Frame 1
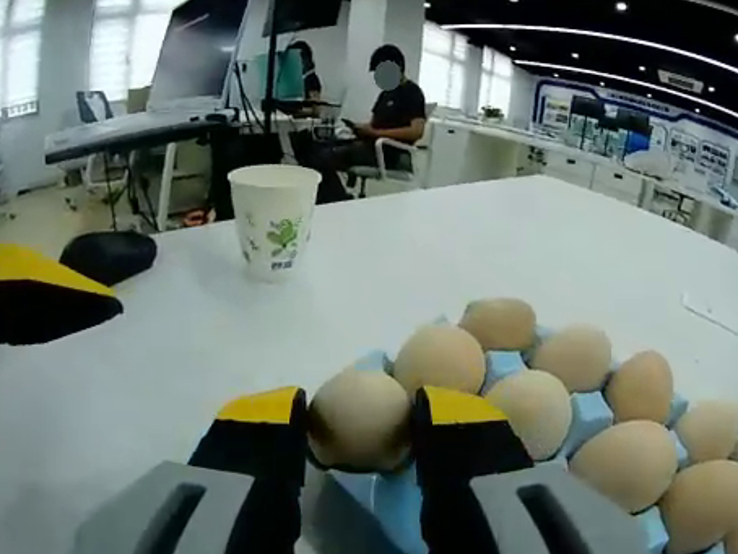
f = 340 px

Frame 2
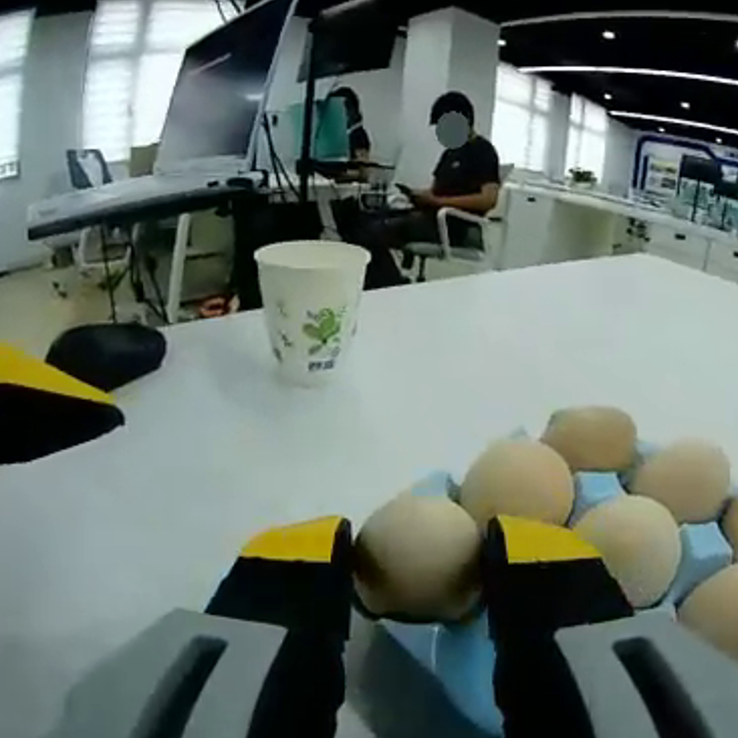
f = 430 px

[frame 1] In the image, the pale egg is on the right.
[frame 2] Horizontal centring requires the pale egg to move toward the left.
